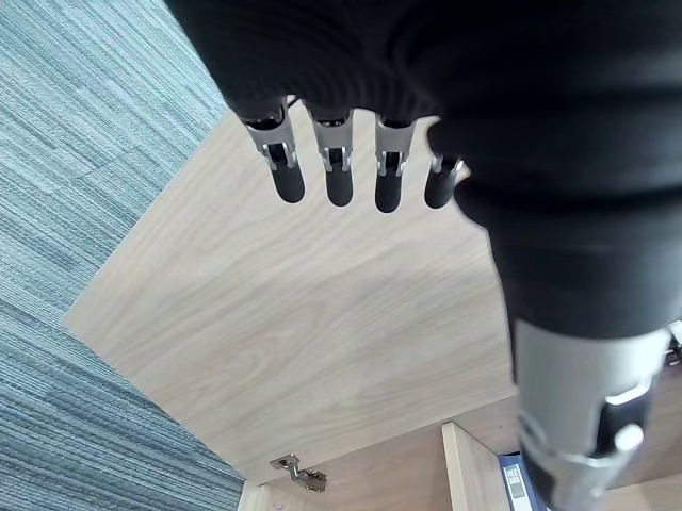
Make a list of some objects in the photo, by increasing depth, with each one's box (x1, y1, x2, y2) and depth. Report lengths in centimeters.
- blue binder: [499, 454, 551, 511], 33.9 cm
- light wood cabinet: [65, 104, 516, 511], 34.3 cm

